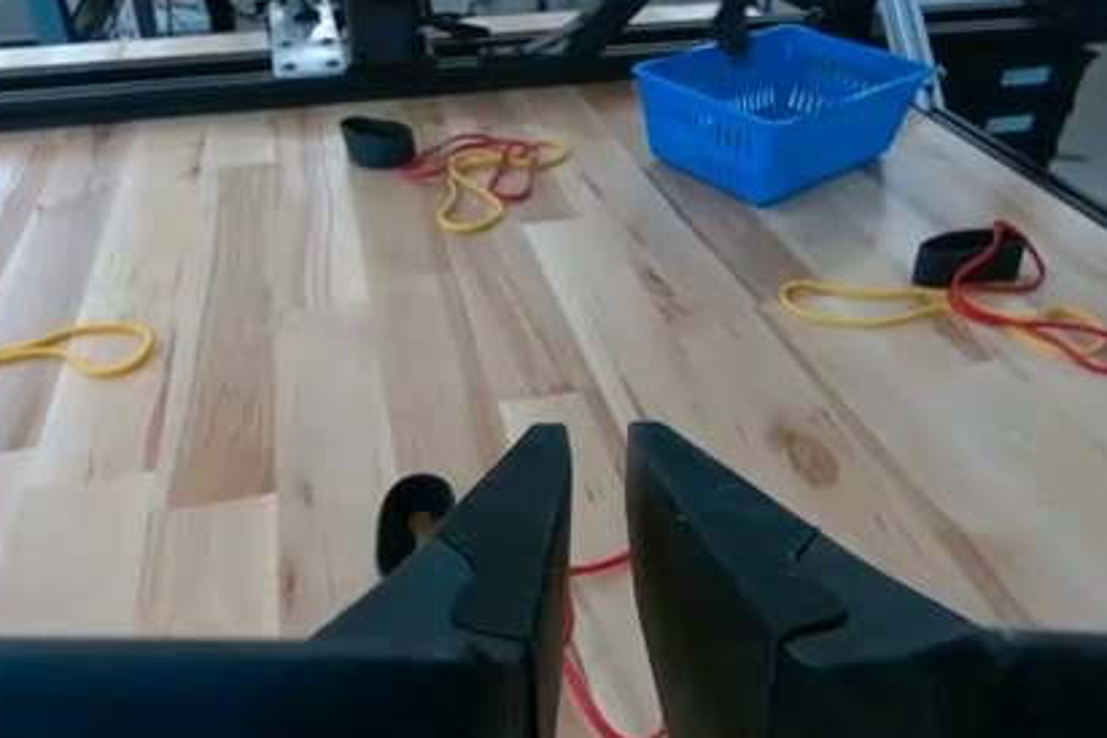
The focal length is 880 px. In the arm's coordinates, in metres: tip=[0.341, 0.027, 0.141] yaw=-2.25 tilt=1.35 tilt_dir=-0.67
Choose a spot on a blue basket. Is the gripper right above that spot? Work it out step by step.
Blue basket: pixel (744, 117)
Where the gripper would land: below the image
Error right in the image ≈ 0.103 m
Error up in the image ≈ 0.369 m
Image right, in the arm's axes = (cos(yaw), sin(yaw)) = (cos(-2.25), sin(-2.25)) = (-0.628, -0.778)
Image up, in the arm's axes = (-sin(yaw), cos(yaw)) = (0.778, -0.628)
Move = error right × image right + error up × image up = 0.103 × (-0.628, -0.778) + 0.369 × (0.778, -0.628) = (0.222, -0.312) m
Target = tip + move = (0.341, 0.027) + (0.222, -0.312) = (0.563, -0.285) m
Length of the move = √(0.222² + (-0.312)²) = 0.383 m
Lined up (within 0.02 m)? 0.383 ≥ 0.02, so no
